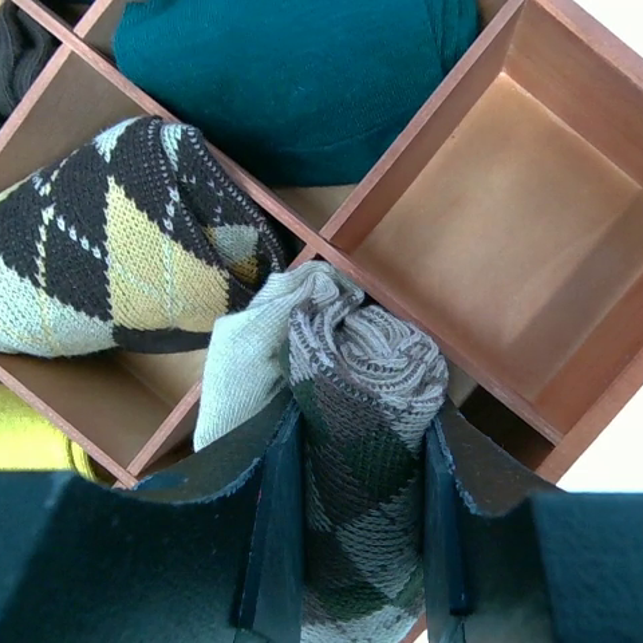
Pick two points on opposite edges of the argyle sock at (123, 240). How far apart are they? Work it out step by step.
Physical size ≈ 6.3 cm
Opposite edges: (118, 123), (128, 348)
Size in pixels = √((128 − 118)² + (348 − 123)²) = 225 px
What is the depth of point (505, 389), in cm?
13.7
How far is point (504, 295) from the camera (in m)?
0.174
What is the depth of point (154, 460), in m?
0.143
